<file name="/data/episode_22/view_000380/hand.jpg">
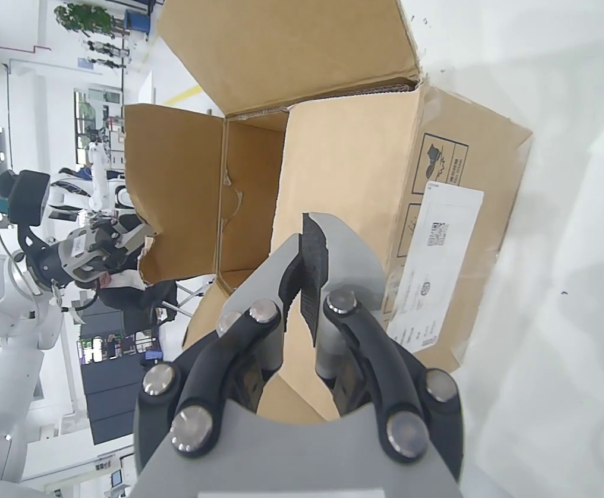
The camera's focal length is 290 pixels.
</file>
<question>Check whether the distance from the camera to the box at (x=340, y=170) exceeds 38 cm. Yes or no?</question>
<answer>no</answer>
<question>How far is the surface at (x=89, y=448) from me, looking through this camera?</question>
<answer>435.3 cm</answer>
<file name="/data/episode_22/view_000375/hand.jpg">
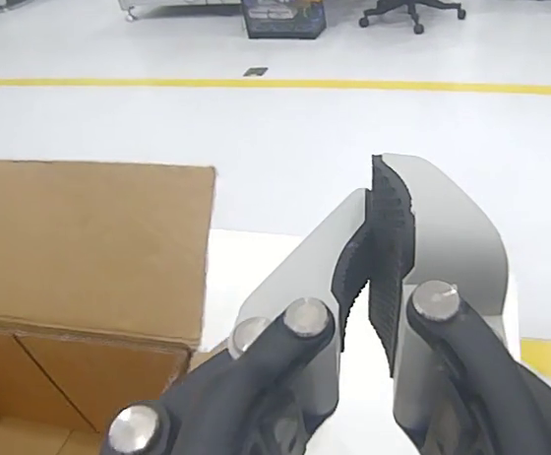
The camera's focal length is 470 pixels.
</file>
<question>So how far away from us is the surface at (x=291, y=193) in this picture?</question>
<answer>175.0 cm</answer>
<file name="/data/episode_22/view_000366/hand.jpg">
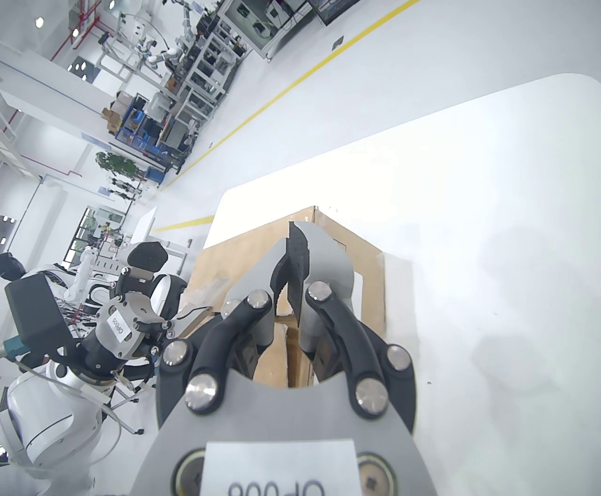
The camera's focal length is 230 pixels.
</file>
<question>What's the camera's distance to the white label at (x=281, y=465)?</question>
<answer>4.3 cm</answer>
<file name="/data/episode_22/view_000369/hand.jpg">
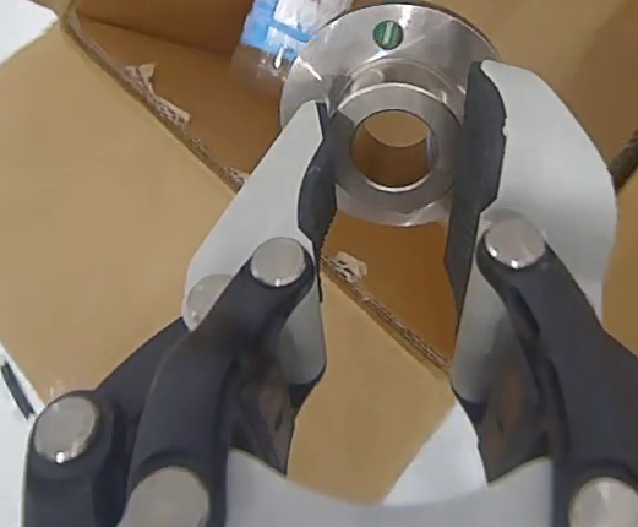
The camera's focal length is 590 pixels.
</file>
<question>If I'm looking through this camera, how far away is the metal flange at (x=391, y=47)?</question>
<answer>12.7 cm</answer>
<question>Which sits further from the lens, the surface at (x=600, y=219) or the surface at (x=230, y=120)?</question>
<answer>the surface at (x=230, y=120)</answer>
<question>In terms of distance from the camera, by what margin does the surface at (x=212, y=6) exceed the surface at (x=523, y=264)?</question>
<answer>31.8 cm</answer>
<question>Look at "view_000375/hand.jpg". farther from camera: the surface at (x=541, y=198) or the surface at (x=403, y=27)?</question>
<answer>the surface at (x=403, y=27)</answer>
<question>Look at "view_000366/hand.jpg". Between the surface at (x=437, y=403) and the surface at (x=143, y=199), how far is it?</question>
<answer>712.9 cm</answer>
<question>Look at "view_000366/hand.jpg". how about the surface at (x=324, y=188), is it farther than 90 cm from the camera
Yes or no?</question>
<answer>no</answer>
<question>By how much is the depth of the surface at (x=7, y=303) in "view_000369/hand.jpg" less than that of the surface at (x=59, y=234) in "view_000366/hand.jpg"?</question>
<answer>495.2 cm</answer>
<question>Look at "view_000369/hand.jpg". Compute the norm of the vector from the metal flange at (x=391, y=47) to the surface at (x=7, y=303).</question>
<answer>24.6 cm</answer>
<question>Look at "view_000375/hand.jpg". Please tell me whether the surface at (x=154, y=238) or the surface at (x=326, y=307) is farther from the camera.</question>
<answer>the surface at (x=154, y=238)</answer>
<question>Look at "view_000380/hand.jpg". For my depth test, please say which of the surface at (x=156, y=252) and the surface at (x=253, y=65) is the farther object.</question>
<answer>the surface at (x=156, y=252)</answer>
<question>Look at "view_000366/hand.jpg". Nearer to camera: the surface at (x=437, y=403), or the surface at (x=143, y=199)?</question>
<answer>the surface at (x=437, y=403)</answer>
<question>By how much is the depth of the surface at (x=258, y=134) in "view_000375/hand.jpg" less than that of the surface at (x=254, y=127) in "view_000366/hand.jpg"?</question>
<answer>61.0 cm</answer>
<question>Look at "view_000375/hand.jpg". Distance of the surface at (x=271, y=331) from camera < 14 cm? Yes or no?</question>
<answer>yes</answer>
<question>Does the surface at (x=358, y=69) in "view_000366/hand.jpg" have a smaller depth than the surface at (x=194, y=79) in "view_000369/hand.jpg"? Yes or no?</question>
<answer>no</answer>
